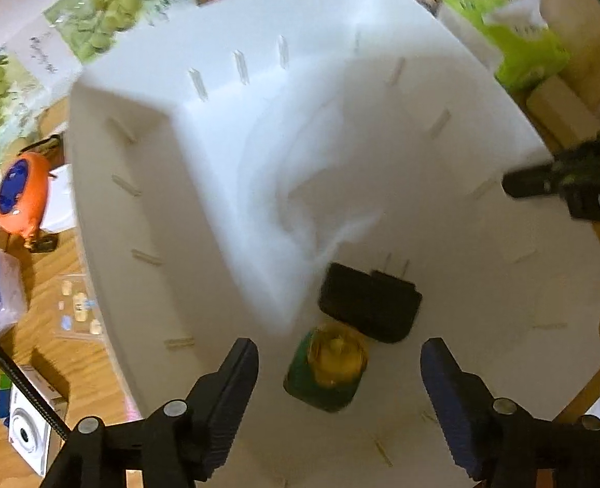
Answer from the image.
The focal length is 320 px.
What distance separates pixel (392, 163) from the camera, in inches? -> About 9 inches
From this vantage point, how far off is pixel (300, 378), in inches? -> About 7 inches
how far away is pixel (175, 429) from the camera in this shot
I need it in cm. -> About 6 centimetres
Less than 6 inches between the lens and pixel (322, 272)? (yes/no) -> No
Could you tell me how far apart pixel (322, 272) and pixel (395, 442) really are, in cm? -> About 12 centimetres
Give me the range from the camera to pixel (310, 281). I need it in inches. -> About 8 inches
